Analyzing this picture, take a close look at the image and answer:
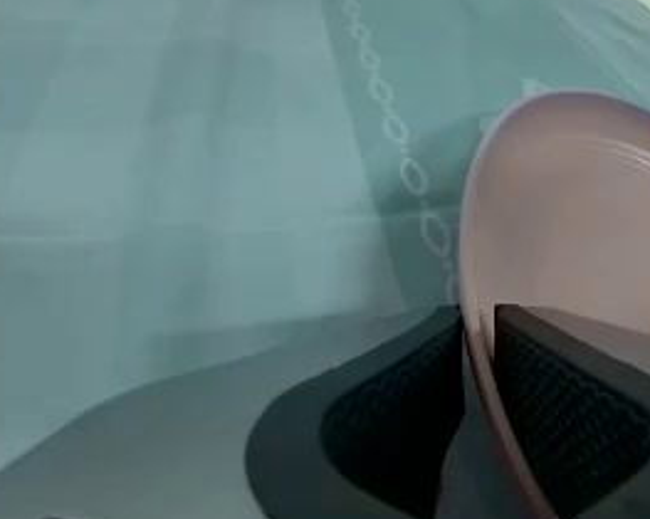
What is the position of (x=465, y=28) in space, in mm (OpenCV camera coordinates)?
(94, -166, 224)

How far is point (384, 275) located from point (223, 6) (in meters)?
0.171

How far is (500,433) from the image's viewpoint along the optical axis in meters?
0.100

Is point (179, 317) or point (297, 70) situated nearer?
point (179, 317)

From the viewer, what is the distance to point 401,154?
15.7 centimetres

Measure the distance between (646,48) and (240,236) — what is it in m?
0.511

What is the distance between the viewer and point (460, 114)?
17.6 centimetres

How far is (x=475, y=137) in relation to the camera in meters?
0.170

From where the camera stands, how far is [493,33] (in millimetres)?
227

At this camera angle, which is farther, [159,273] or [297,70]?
[297,70]

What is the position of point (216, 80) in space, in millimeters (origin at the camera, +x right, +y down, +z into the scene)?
(-52, -74, 160)

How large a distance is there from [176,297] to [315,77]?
0.115m

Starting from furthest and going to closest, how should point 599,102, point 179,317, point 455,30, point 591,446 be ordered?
point 455,30
point 599,102
point 179,317
point 591,446

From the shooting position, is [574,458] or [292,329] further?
[292,329]

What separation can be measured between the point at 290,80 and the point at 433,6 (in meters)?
0.155

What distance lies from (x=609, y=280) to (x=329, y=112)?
146mm

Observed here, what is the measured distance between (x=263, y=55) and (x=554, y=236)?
160 millimetres

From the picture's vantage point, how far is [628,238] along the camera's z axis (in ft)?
0.464

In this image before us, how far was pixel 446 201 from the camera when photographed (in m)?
0.149

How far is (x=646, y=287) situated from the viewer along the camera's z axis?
133 millimetres

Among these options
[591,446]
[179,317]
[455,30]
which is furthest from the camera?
[455,30]

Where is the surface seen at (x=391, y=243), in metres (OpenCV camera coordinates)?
(0.023, -0.005, 0.138)

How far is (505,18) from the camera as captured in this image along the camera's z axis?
0.807 ft
